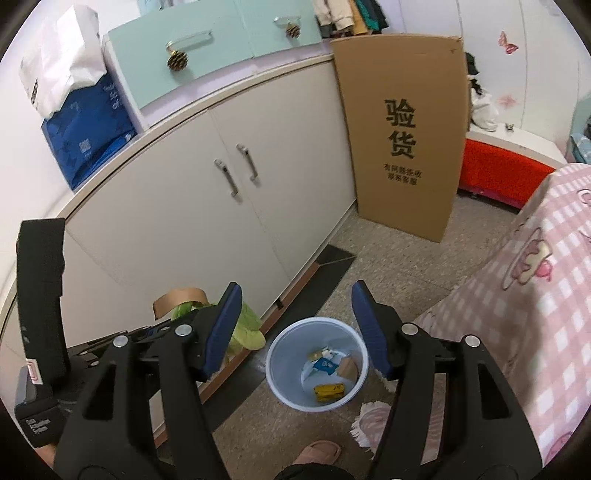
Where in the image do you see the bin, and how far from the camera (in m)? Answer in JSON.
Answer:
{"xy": [317, 363], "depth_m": 0.642}

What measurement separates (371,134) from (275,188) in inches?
16.55

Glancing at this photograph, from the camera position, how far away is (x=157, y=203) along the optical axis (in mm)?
393

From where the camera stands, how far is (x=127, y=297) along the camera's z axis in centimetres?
37.8

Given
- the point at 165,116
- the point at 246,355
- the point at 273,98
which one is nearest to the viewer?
the point at 165,116

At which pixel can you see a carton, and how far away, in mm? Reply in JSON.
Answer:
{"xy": [404, 136], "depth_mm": 678}

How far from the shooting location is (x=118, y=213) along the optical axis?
331mm

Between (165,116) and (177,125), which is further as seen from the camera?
(165,116)

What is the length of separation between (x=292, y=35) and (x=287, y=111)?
0.310m

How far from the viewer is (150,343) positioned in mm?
66

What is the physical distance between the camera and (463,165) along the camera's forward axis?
2.905 feet

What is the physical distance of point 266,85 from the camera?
50.2cm

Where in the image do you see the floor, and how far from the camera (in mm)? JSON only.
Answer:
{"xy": [406, 269], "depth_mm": 844}

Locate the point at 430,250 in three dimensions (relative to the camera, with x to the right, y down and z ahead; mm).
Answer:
(579, 104, 866)

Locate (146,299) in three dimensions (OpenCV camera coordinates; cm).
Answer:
(-34.2, 16.6, 41.8)

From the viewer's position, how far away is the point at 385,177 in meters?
0.851

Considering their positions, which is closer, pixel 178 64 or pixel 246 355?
pixel 178 64

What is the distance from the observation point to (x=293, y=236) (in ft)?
2.582

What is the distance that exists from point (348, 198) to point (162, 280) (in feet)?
2.725

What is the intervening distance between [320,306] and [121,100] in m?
0.944
